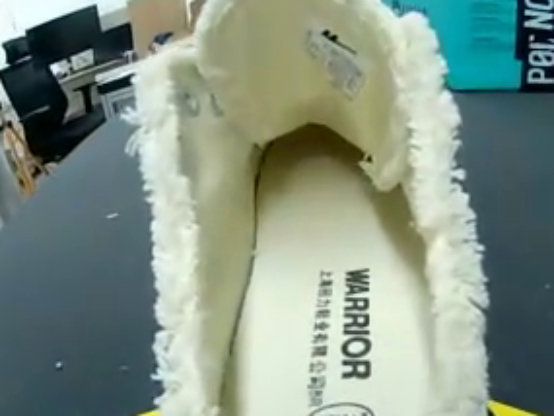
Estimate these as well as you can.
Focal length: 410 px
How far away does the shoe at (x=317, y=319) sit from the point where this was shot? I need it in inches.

4.5 in, roughly.

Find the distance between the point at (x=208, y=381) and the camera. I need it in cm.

Its depth is about 8.0 cm.

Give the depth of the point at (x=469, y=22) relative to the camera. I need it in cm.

Somewhere near 36.6 cm.

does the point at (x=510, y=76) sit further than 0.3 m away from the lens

yep

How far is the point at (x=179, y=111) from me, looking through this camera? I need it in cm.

I'd say 10.7 cm.

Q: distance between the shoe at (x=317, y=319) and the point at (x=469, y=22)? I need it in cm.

39.0 cm or so.

